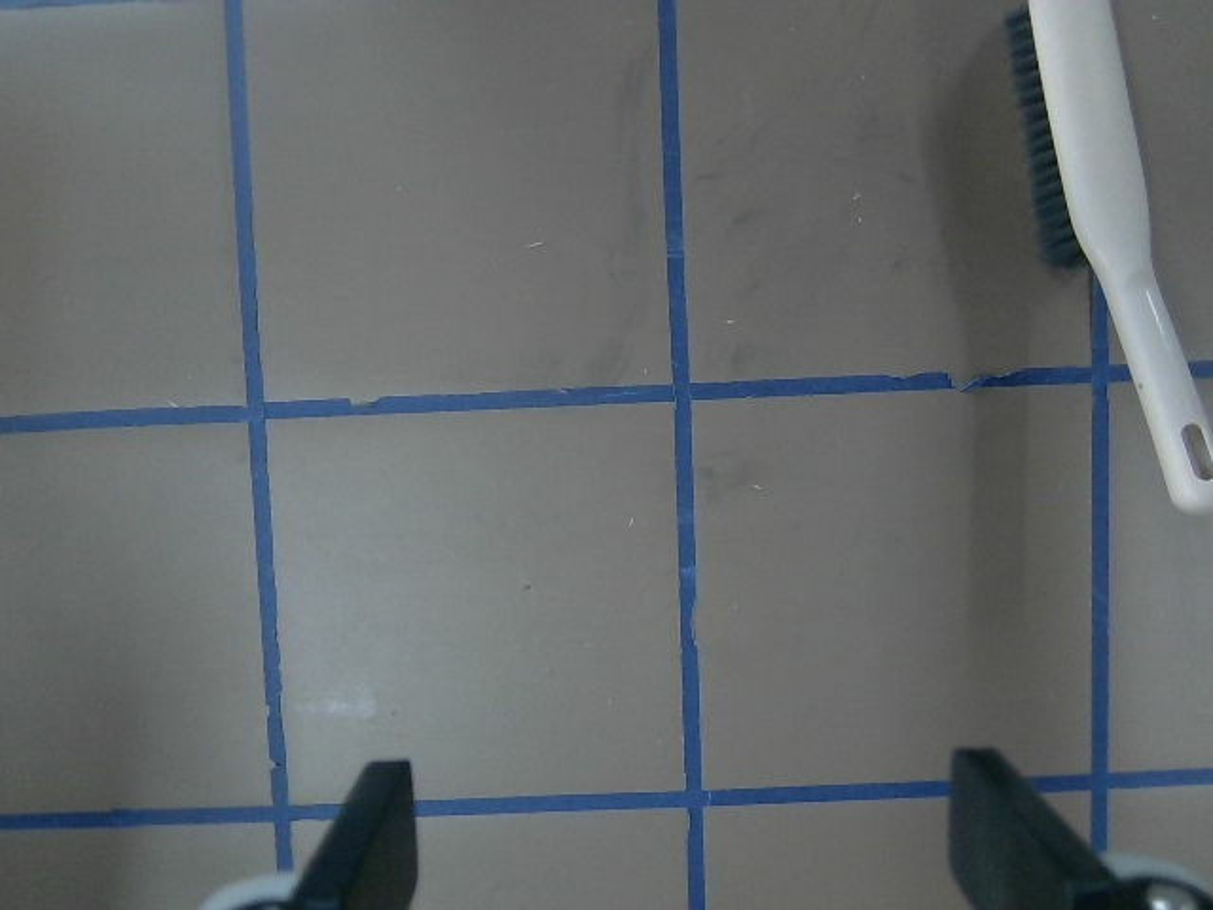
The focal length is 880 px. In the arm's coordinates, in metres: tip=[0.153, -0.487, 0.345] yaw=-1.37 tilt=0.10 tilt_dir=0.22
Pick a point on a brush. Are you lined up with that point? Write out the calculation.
Brush: at (1111, 207)
Where the gripper would land: (638, 557)
Gap right in the image ≈ 0.239 m
Gap up in the image ≈ 0.177 m
Image right, in the arm's axes = (cos(yaw), sin(yaw)) = (cos(-1.37), sin(-1.37)) = (0.199, -0.980)
Image up, in the arm's axes = (-sin(yaw), cos(yaw)) = (0.980, 0.199)
Move = gap right × image right + gap up × image up = 0.239 × (0.199, -0.980) + 0.177 × (0.980, 0.199) = (0.221, -0.199) m
Target = tip + move = (0.153, -0.487) + (0.221, -0.199) = (0.374, -0.686) m
Distance to move = √(0.221² + (-0.199)²) = 0.297 m
Lined up (within 0.02 m)? 0.297 ≥ 0.02, so no
